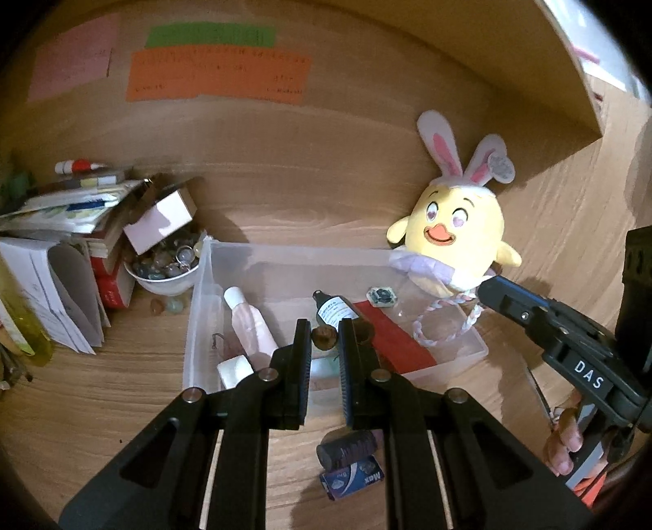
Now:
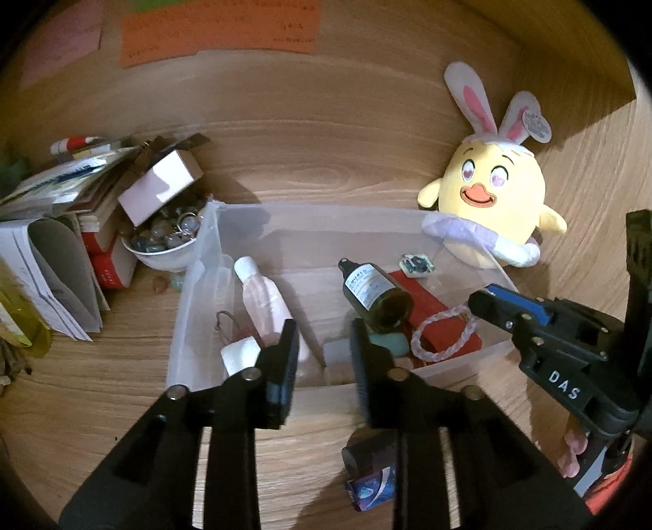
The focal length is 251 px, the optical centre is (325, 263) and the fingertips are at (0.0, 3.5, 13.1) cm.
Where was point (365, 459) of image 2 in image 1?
[336, 455]
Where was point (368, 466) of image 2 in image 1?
[338, 461]
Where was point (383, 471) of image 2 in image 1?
[351, 466]
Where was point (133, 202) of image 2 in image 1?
[138, 234]
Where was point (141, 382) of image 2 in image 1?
[146, 392]
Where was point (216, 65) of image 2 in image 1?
[214, 110]
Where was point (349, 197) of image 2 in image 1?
[324, 234]
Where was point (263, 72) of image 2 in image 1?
[255, 120]
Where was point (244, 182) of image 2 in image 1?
[232, 217]
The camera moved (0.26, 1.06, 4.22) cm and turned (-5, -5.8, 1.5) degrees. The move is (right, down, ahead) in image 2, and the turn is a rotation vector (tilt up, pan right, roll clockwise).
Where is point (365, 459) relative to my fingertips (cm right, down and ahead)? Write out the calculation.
In image 1: (336, 455)
Lens distortion: large, but it has little effect on this depth
Corrected for the turn = (336, 455) rotated by (5, 5.8, -1.5) degrees = (365, 423)
Disparity in y = 423 - 459 = -36 px
Pixels from centre = 423 - 263 = 160 px
Depth = (focal length * move down - pixels from centre * move ahead) / disparity = (251 * 1.06 - 160 * 4.22) / (-36) = (266.06 - 675.2) / (-36) = -409.14 / (-36) = 11.4 cm
Right of the camera ~ 2.4 cm
Down from the camera ~ 11.6 cm
Offset = (right, down, depth) - fingertips = (2.4, 11.6, 11.4) - (0.0, 3.5, 13.1) = (2.4, 8.1, -1.7) cm
If I closed now, would that point be between the fingertips? no
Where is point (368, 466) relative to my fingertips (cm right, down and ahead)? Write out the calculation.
In image 1: (338, 461)
Lens distortion: large, but it has little effect on this depth
Corrected for the turn = (338, 461) rotated by (5, 5.8, -1.5) degrees = (367, 429)
Disparity in y = 429 - 466 = -37 px
Pixels from centre = 429 - 263 = 166 px
Depth = (focal length * move down - pixels from centre * move ahead) / disparity = (251 * 1.06 - 166 * 4.22) / (-37) = (266.06 - 700.52) / (-37) = -434.46 / (-37) = 11.7 cm
Right of the camera ~ 2.7 cm
Down from the camera ~ 12.7 cm
Offset = (right, down, depth) - fingertips = (2.7, 12.7, 11.7) - (0.0, 3.5, 13.1) = (2.7, 9.2, -1.4) cm
If I closed now, would that point be between the fingertips? no
